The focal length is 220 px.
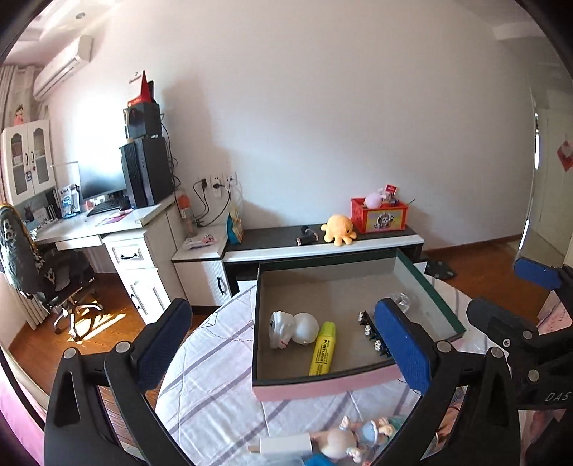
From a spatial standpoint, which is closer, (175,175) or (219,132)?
(219,132)

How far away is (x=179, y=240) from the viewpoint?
1233mm

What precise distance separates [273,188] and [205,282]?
2.330 ft

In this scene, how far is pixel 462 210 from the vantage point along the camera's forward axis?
1491 mm

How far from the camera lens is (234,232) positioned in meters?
1.274

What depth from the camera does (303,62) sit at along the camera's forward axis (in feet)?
3.456

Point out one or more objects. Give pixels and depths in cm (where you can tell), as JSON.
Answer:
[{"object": "white figurine", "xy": [294, 328], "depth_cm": 28.2}, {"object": "doll", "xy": [353, 435]}]

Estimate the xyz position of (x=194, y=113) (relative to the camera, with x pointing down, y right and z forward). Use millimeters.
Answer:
(-762, -544, 1152)

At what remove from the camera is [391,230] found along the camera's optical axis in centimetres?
129.3

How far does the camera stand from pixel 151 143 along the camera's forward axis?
38.58 inches

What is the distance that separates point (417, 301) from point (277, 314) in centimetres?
25.0

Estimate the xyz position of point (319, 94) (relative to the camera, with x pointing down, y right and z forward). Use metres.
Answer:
(-0.871, 0.234, 1.147)

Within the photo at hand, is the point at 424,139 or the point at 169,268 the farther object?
the point at 424,139

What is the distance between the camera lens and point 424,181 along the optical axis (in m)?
1.386

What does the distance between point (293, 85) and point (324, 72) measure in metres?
0.230

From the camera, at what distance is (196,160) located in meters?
1.274

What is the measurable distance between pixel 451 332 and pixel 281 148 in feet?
4.185

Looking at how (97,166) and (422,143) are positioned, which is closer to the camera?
(97,166)
